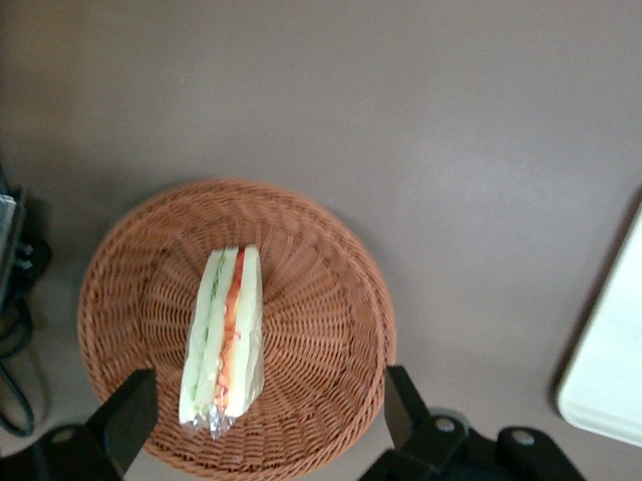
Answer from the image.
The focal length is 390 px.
For the tray at column 612, row 387 versus the basket at column 321, row 300, the item nearer the tool tip is the basket.
Aligning the TCP with the sandwich at column 224, row 336 requires a shift to the left.
The forward offset of the sandwich at column 224, row 336 from the gripper's fingertips along the gripper's axis is 0.14 m.
